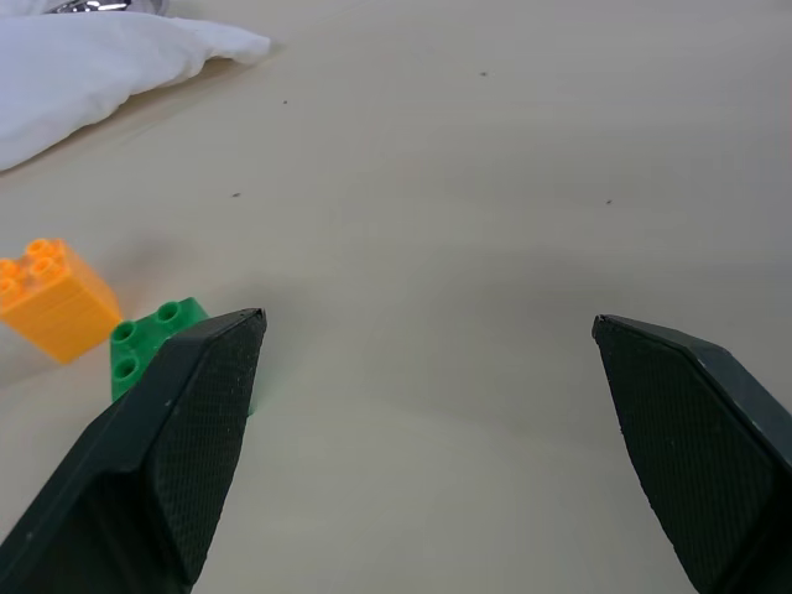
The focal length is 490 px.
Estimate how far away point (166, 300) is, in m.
0.233
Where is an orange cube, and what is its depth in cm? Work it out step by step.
Pixel: (56, 302)
Edges: (11, 259), (96, 345)
Apparent size = √((96 - 11)² + (345 - 259)²) = 121 px
Real size ≈ 4.8 cm
Distance = focal length × real size / apparent size = 490 × 4.8 / 121 = 19.4 cm
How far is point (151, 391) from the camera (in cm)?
6.5
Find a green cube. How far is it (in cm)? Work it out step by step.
Pixel: (136, 340)
Edges: (111, 368), (188, 298)
Apparent size = √((188 - 111)² + (368 - 298)²) = 104 px
Real size ≈ 3.7 cm
Distance = focal length × real size / apparent size = 490 × 3.7 / 104 = 17.4 cm
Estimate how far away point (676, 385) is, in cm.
7.4
